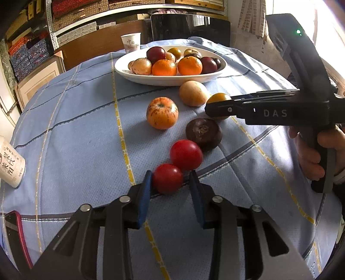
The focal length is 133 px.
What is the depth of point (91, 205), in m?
0.109
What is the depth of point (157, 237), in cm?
9.3
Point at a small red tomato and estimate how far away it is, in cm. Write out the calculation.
Location: (167, 178)
Opposite edges: (153, 178), (183, 178)
Apparent size = 183 - 153 = 30 px
Real size ≈ 2.6 cm
Distance = focal length · real size / apparent size = 133 · 2.6 / 30 = 11.5 cm
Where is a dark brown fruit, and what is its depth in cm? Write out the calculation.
Location: (203, 133)
Opposite edges: (190, 121), (218, 143)
Apparent size = √((218 - 190)² + (143 - 121)²) = 36 px
Real size ≈ 4.1 cm
Distance = focal length · real size / apparent size = 133 · 4.1 / 36 = 15.1 cm
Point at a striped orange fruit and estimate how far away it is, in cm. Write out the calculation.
Location: (162, 112)
Opposite edges: (146, 113), (178, 113)
Apparent size = 178 - 146 = 32 px
Real size ≈ 3.8 cm
Distance = focal length · real size / apparent size = 133 · 3.8 / 32 = 15.8 cm
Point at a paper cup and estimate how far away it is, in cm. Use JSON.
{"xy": [130, 43], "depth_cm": 35.5}
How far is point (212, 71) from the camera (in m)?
0.234
